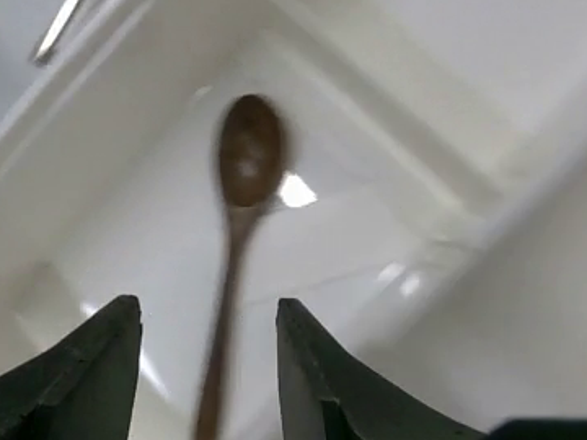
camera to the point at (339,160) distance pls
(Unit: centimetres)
27.9
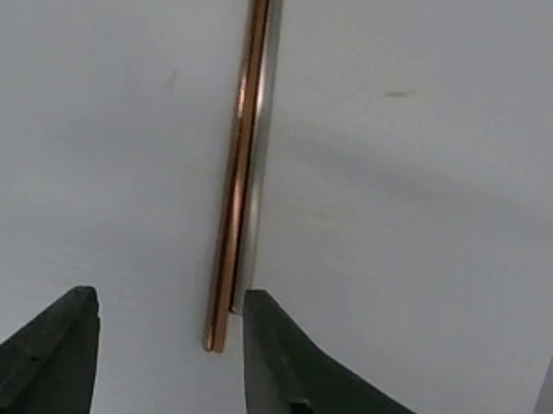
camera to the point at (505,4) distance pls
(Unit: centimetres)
27.9
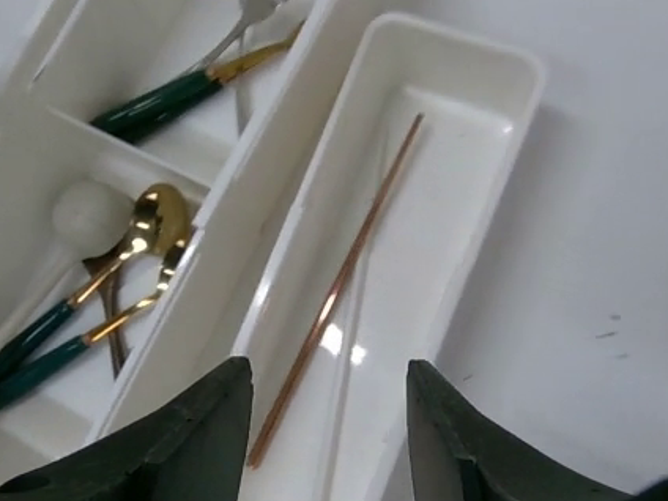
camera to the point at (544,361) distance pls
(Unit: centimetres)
34.3
